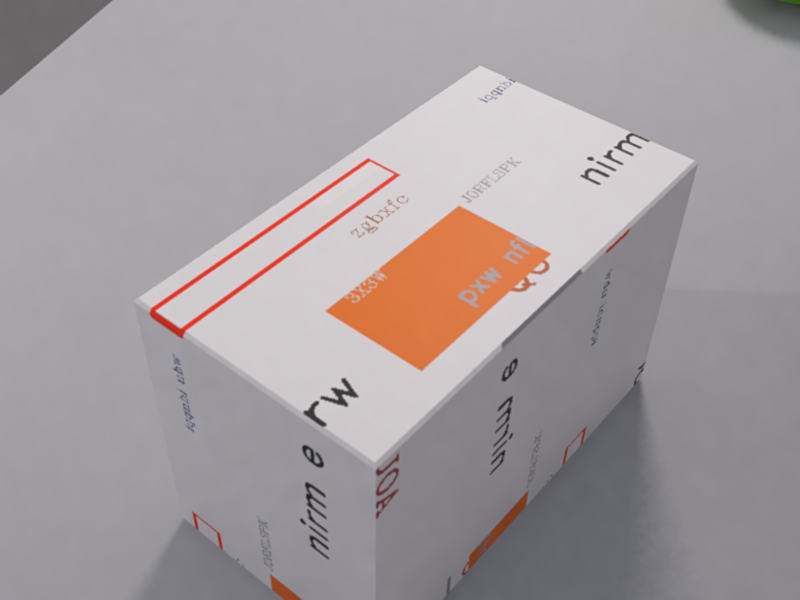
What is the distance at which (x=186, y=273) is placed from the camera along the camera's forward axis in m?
0.228

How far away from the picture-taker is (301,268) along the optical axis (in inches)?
9.03

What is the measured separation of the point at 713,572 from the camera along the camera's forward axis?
10.62 inches

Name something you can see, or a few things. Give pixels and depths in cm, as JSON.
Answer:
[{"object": "box", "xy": [413, 340], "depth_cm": 21.4}]

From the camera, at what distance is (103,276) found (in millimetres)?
346

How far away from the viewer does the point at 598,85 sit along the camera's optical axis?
1.419 feet

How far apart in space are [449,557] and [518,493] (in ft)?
0.099

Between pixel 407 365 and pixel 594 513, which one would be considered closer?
pixel 407 365

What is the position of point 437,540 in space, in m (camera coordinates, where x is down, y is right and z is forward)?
(0.055, 0.009, 0.238)

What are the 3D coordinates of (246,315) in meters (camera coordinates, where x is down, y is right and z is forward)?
(0.003, -0.032, 0.219)

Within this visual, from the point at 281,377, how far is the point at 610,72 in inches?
11.08

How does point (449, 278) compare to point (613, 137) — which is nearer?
point (449, 278)

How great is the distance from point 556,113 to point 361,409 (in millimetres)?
111

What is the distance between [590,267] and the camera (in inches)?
9.18

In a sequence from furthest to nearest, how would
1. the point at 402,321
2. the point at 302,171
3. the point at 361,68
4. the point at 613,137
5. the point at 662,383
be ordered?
the point at 361,68 > the point at 302,171 > the point at 662,383 > the point at 613,137 > the point at 402,321

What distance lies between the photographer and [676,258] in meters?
0.356

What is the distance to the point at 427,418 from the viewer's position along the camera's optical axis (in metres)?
0.200

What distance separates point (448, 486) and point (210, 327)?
6.2 centimetres
